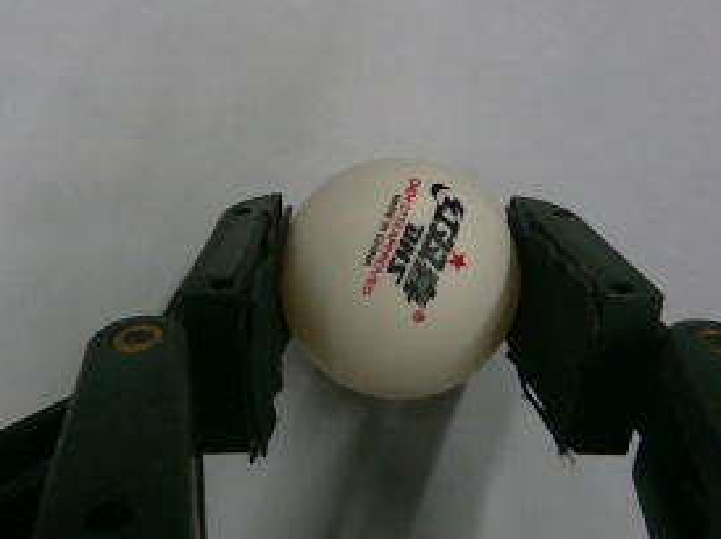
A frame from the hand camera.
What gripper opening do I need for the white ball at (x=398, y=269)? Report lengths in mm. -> Around 32 mm
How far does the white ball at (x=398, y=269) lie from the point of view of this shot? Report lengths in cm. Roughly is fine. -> Around 7 cm
